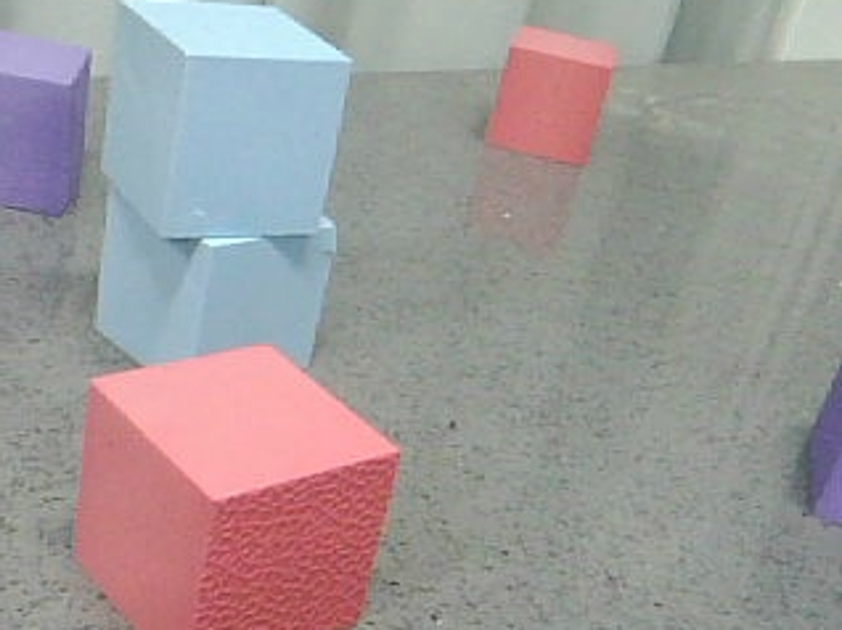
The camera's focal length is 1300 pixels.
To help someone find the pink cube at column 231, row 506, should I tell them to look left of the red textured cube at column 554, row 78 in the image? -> yes
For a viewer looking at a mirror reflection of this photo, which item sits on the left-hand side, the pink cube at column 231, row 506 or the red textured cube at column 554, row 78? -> the red textured cube
